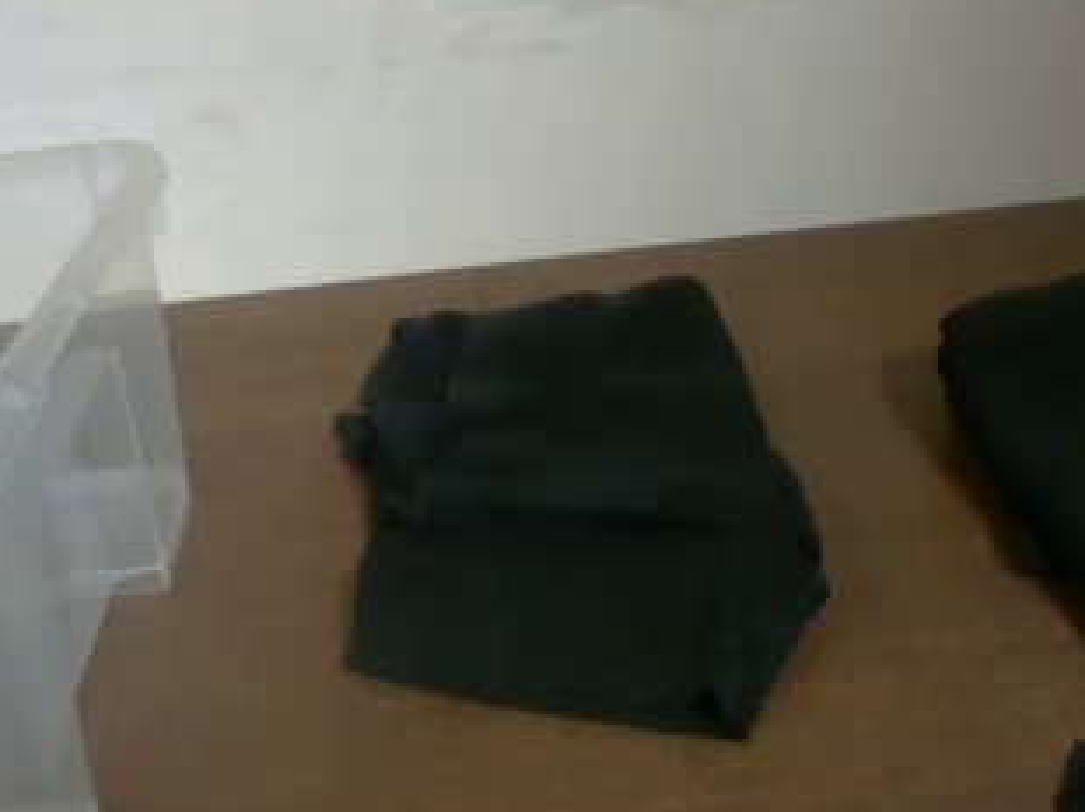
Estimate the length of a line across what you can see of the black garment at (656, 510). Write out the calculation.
Physical span ≈ 14.2 cm
Opposite edges: (377, 523), (807, 504)
Span in pixels = sqrt((807 - 377)^2 + (523 - 504)^2) = 430 px
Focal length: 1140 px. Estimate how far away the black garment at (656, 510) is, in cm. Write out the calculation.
Distance from the camera = focal length * physical span / span in pixels = 1140 * 14.2 / 430 = 37.6 cm
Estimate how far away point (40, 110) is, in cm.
57.8
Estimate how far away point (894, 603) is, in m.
0.35
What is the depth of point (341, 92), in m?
0.58
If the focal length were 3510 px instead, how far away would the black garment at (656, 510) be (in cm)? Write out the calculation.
Distance from the camera = focal length * physical span / span in pixels = 3510 * 14.2 / 430 = 115.9 cm
